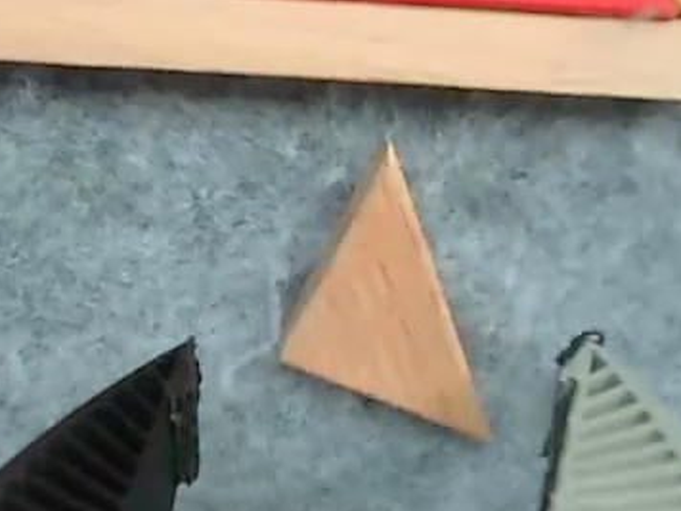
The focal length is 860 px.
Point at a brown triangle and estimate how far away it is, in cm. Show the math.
Location: (370, 328)
Opposite edges: (284, 341), (440, 289)
Size in the image = sqrt((440 - 284)^2 + (341 - 289)^2) = 164 px
Actual size ≈ 2.3 cm
Distance from the camera = focal length * actual size / size in the image = 860 * 2.3 / 164 = 12.1 cm
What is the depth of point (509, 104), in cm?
11.8
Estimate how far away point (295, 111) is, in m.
0.12
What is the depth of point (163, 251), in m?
0.13
